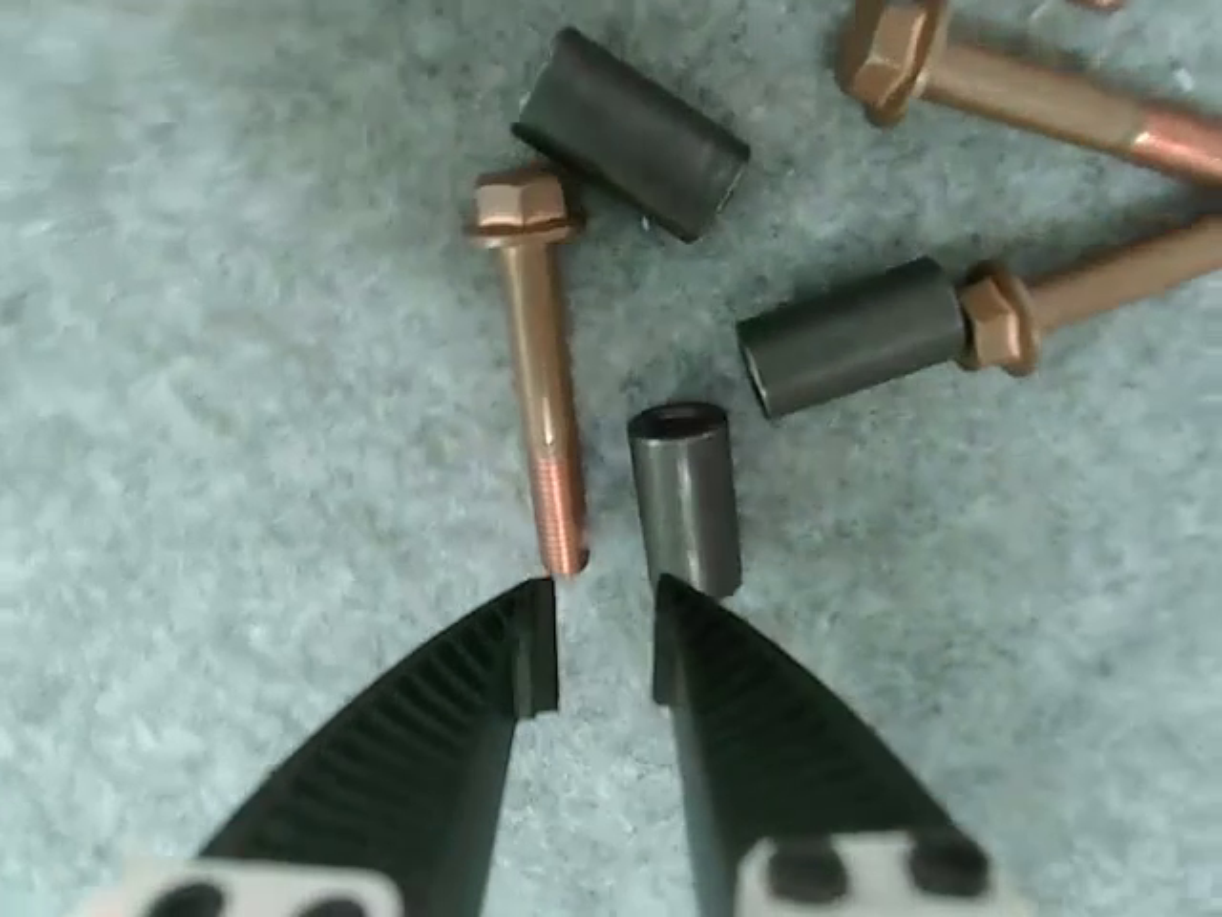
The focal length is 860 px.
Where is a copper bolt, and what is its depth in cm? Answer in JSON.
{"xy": [902, 58], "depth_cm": 12.6}
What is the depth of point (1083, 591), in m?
0.178
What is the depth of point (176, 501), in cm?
16.9
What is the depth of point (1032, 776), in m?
0.198
